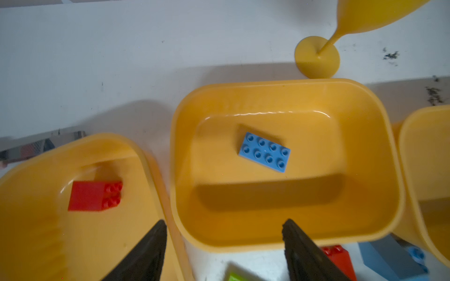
Input: relative to the red brick at (95,196), is the blue brick at (264,151) left or right in the picture?
A: right B: left
Output: A
Input: The blue brick at (264,151) won't move. To reach it, does the red brick at (95,196) go up or down in the image?
A: up B: down
Output: A
Input: Hey, is the yellow goblet more than 50cm away from the gripper's fingertips if you measure in a straight line?
A: No B: Yes
Output: A
